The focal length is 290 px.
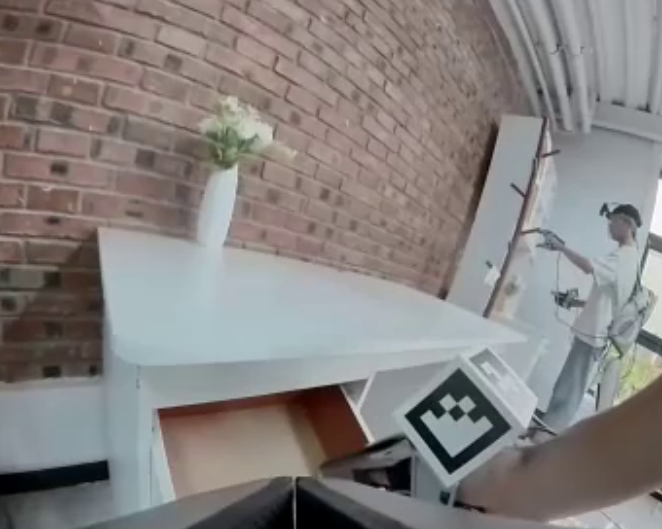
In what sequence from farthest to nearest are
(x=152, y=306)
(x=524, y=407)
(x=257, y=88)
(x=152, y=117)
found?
(x=257, y=88) > (x=152, y=117) > (x=152, y=306) > (x=524, y=407)

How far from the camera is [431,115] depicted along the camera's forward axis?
1.297 m

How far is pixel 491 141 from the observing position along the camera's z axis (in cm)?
181.4

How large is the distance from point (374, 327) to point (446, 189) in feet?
4.607

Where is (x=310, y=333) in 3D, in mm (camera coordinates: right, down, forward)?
(-18, 61, 257)

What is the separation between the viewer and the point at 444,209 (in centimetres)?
158.9

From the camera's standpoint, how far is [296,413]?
452 millimetres

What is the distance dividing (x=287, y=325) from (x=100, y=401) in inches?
27.07

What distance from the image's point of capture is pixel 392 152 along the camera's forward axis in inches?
46.20

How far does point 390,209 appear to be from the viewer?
4.129ft

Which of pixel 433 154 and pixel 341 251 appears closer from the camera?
pixel 341 251

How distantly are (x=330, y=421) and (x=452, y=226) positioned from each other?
1545 mm

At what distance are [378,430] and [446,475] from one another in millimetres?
891

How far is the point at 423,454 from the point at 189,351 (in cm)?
16.7

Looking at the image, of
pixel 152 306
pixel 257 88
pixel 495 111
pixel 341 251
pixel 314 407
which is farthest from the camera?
pixel 495 111

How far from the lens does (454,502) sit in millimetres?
156

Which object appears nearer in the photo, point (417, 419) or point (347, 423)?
point (417, 419)

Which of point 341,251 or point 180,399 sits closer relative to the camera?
point 180,399

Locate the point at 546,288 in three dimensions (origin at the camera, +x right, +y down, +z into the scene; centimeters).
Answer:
(184.3, 12.1, 230.6)

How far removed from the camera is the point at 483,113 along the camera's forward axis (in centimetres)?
165.5

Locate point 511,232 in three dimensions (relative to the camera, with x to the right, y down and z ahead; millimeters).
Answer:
(996, -213, 1581)

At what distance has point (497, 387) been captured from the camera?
17.0 centimetres

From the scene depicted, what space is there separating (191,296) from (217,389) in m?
0.092
